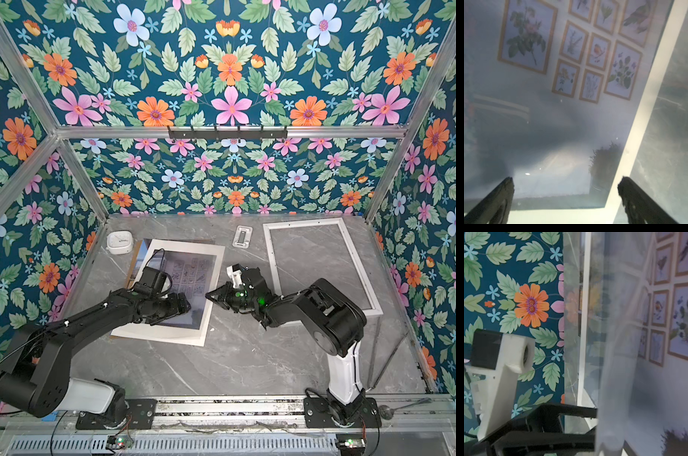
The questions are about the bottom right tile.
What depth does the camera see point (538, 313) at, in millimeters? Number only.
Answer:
622
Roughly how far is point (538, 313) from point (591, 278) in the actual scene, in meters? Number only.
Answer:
0.319
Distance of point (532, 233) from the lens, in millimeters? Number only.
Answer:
596
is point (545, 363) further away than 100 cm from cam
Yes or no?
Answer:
no
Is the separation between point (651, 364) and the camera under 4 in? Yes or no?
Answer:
no
